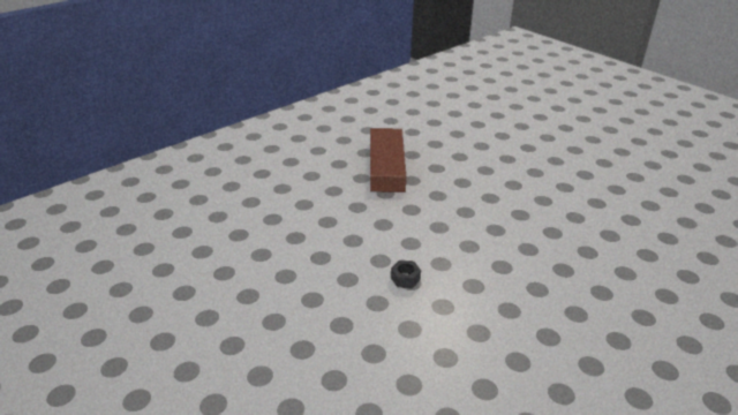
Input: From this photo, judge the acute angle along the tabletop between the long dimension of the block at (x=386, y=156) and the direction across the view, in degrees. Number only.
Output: 90
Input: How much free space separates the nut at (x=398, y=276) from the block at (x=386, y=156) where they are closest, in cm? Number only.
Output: 13.8
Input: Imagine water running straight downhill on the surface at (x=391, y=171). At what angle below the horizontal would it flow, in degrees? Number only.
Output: 3
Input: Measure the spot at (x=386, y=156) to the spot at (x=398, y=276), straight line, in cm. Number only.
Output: 20.7
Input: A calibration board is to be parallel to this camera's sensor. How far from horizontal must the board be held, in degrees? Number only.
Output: 55
